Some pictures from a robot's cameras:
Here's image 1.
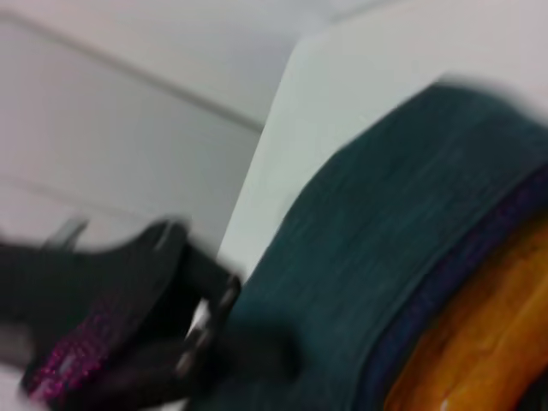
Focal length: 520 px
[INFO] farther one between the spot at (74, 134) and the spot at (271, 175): the spot at (74, 134)
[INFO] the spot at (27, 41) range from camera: 39.3 inches
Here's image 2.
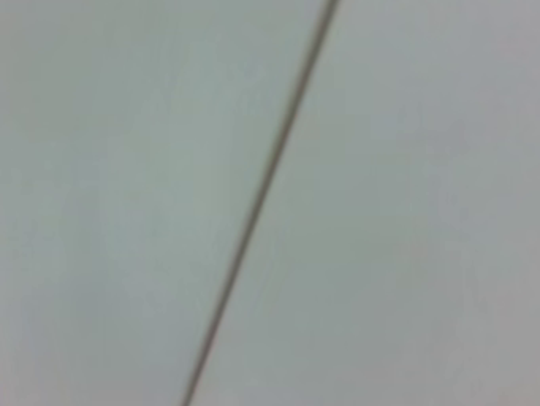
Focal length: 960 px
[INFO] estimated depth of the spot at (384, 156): 10.8 inches
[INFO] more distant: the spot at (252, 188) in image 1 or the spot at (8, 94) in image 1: the spot at (8, 94) in image 1
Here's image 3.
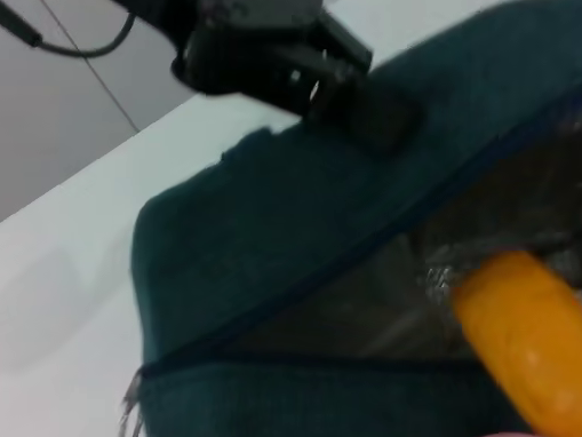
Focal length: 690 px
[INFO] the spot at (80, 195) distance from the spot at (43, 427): 10.4 inches
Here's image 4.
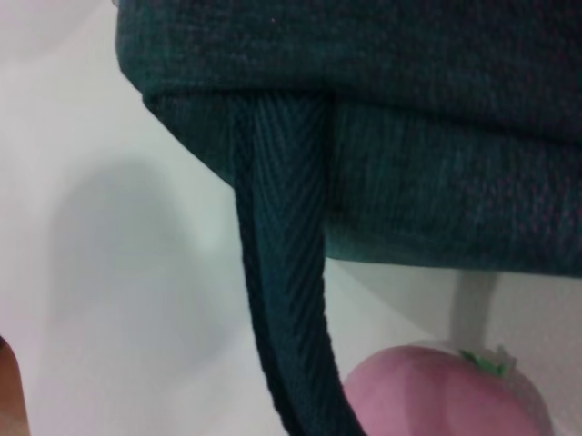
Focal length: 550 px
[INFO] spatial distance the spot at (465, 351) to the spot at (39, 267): 9.2 inches
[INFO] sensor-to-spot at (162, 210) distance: 11.8 inches
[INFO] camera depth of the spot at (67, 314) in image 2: 14.0 inches
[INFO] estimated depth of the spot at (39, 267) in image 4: 12.4 inches
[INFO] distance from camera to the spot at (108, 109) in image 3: 55.1 inches
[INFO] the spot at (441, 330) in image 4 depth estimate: 8.8 inches
